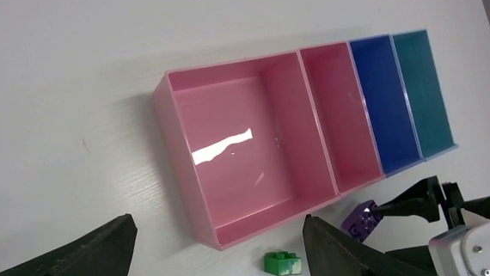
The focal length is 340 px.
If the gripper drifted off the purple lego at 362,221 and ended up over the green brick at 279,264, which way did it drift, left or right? Left.
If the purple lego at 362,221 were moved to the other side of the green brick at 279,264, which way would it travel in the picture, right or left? Left.
